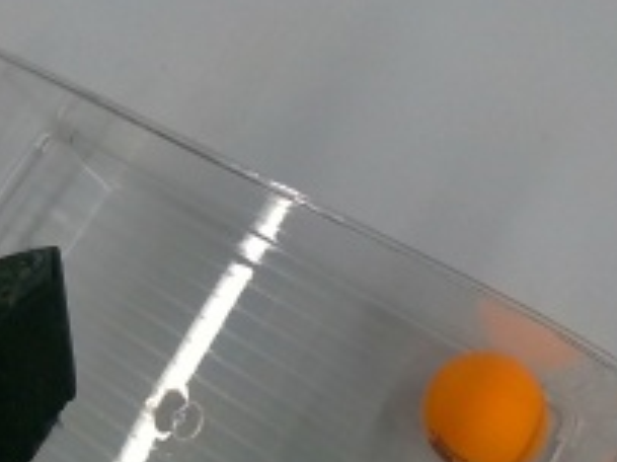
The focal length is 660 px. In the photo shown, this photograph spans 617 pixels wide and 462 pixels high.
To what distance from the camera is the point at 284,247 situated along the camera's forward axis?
0.272 metres

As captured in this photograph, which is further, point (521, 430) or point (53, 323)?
point (521, 430)

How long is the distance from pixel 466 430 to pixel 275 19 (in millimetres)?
201

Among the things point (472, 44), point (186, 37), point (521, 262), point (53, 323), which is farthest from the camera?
point (186, 37)

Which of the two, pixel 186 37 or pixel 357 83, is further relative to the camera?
pixel 186 37

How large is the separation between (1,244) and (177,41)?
0.397 ft

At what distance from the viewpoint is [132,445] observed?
258 millimetres

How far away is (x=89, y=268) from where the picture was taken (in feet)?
0.927

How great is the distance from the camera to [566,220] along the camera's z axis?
25.6 cm

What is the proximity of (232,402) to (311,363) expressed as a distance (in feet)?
0.112

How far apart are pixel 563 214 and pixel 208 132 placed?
0.154 meters

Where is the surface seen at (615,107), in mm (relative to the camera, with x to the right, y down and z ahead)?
(126, -51, 265)

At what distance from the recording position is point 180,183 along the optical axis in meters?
0.288

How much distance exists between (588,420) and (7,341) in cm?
21.6

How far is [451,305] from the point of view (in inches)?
9.99

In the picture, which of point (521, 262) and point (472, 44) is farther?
point (472, 44)

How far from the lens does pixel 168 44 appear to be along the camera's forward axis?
311 millimetres

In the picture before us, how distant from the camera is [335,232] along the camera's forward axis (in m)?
0.270

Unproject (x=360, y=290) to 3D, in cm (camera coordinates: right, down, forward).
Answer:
(2.1, 2.3, 26.1)

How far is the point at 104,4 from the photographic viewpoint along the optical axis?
324mm

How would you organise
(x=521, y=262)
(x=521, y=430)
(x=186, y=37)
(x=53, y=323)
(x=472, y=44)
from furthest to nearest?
(x=186, y=37)
(x=472, y=44)
(x=521, y=262)
(x=521, y=430)
(x=53, y=323)

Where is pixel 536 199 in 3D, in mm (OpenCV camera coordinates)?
(91, -13, 260)

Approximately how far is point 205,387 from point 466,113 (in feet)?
0.507
